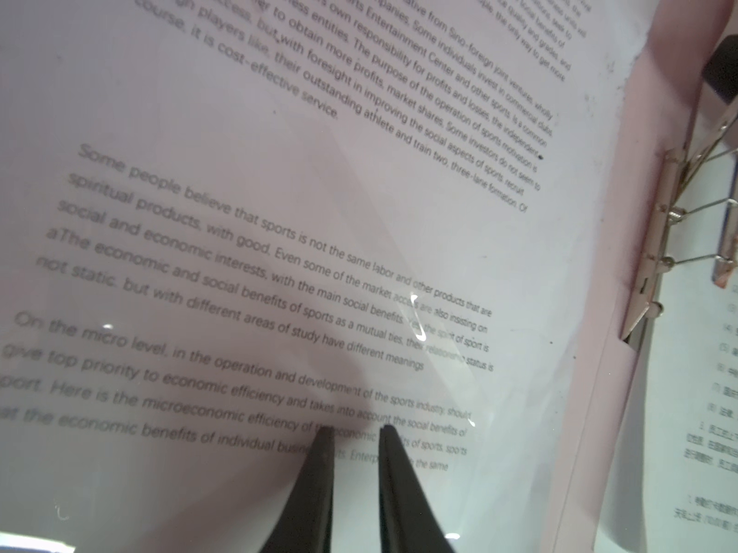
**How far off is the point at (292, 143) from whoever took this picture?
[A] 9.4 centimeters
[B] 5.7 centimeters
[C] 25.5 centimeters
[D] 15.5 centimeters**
A

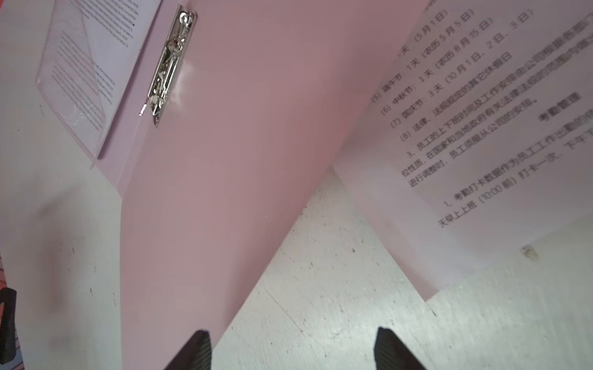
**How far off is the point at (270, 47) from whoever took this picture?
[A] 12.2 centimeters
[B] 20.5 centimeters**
B

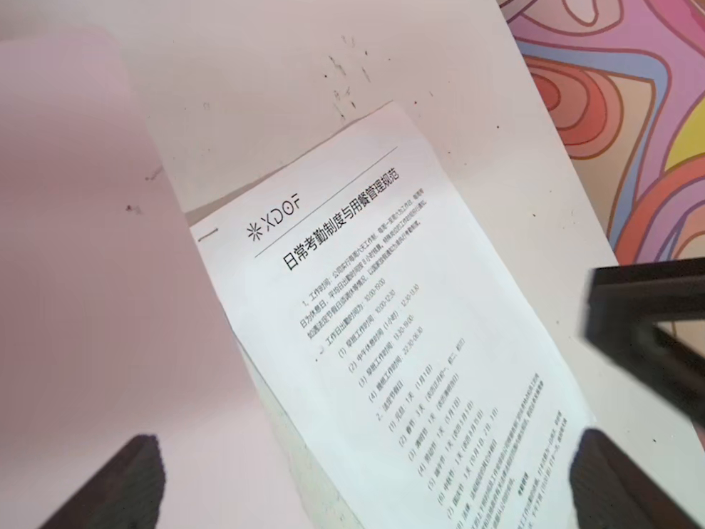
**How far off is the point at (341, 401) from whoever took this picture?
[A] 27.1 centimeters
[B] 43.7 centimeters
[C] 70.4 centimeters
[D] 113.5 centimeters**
A

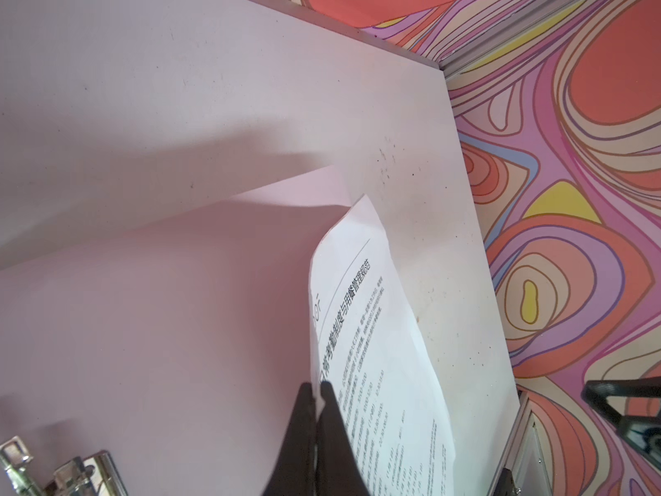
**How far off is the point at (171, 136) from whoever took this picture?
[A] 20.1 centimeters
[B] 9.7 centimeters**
A

